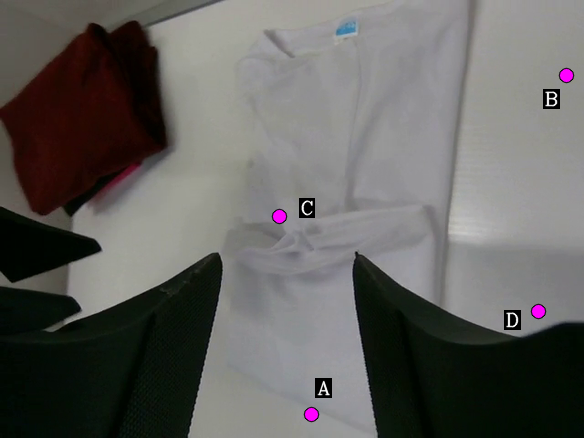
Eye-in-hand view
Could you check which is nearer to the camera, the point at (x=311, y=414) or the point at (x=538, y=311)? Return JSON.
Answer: {"estimate": "point at (x=538, y=311)"}
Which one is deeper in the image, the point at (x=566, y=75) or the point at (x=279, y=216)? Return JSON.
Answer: {"estimate": "point at (x=279, y=216)"}
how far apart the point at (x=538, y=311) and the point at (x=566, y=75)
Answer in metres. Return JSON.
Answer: {"estimate_m": 0.163}
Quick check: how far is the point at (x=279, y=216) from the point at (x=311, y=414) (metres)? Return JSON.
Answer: {"estimate_m": 0.198}
